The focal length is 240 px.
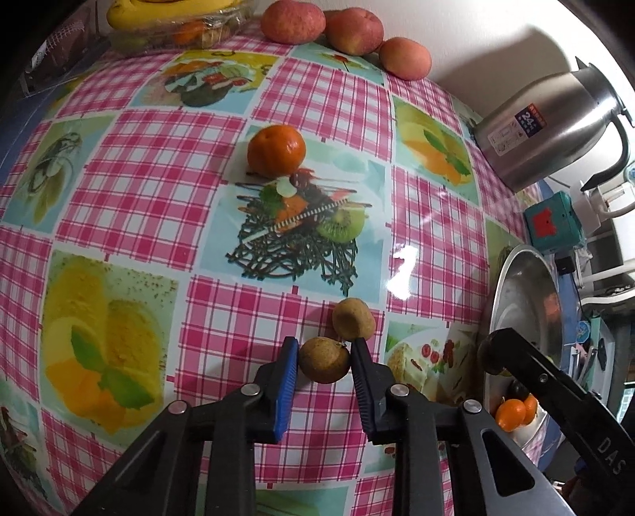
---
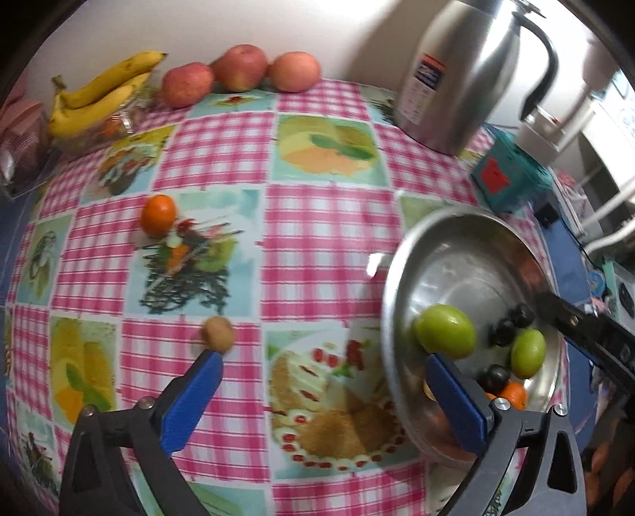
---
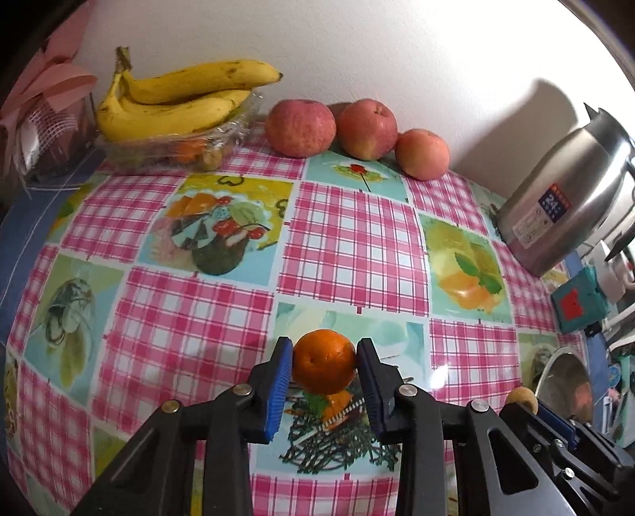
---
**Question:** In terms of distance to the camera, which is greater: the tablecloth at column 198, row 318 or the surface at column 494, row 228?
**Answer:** the surface at column 494, row 228

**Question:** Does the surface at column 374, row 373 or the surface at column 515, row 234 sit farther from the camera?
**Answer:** the surface at column 515, row 234

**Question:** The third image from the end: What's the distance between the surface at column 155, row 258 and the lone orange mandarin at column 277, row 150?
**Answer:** 0.096m

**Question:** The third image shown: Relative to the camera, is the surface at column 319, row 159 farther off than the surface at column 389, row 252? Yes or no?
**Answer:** yes

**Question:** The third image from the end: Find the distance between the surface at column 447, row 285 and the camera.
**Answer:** 0.183m

